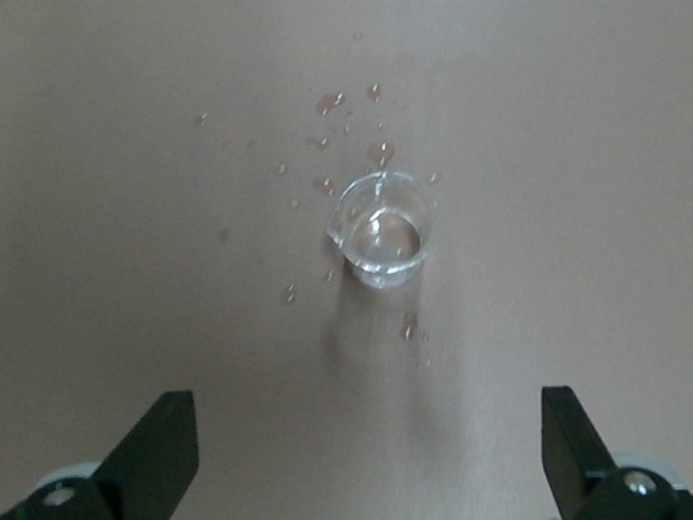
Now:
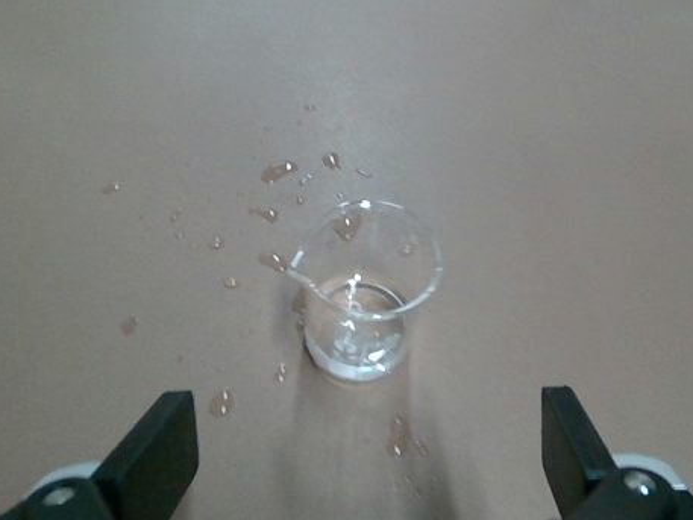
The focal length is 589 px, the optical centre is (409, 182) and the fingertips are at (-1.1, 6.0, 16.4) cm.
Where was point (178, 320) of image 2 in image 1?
[255, 233]
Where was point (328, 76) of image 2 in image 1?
out of view
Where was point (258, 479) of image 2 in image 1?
[311, 349]
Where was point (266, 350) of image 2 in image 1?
[318, 259]
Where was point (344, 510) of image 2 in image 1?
[370, 372]
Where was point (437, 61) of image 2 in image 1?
out of view
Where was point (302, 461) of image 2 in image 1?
[341, 339]
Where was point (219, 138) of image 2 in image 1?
[281, 69]
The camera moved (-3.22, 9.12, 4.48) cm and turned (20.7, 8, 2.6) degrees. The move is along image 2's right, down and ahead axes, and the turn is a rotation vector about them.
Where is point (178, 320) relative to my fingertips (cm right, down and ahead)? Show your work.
Same point in image 1: (255, 233)
Lens distortion: small
Without the rotation = (255, 233) rotated by (-20.7, -8, -2.6) degrees = (148, 485)
Disparity in y = 485 - 320 = 165 px
Pixels from centre = 485 - 182 = 303 px
Depth = (focal length * move down - pixels from centre * move ahead) / disparity = (589 * 9.12 - 303 * 4.48) / 165 = (5371.68 - 1357.44) / 165 = 4014.24 / 165 = 24.3 cm
Right of the camera = (x - centre x) * depth / focal length = (178 - 409) * 24.3 / 589 = -9.5 cm
Down from the camera = (y - centre y) * depth / focal length = (320 - 182) * 24.3 / 589 = 5.7 cm
From the fingertips = (right, down, depth) - fingertips = (-9.5, 5.7, 24.3) - (-1.1, 6.0, 16.4) = (-8.4, -0.3, 7.9) cm
Between the fingers? no
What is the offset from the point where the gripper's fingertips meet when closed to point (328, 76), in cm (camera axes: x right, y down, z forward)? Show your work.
Same point in image 1: out of view, so can't triangulate
Depth: about 36.2 cm
Right of the camera = (x - centre x) * depth / focal length = (328 - 409) * 36.2 / 589 = -5.0 cm
Down from the camera = (y - centre y) * depth / focal length = (76 - 182) * 36.2 / 589 = -6.5 cm
From the fingertips = (right, down, depth) - fingertips = (-5.0, -6.5, 36.2) - (-1.1, 6.0, 16.4) = (-3.9, -12.5, 19.8) cm
Between the fingers? no
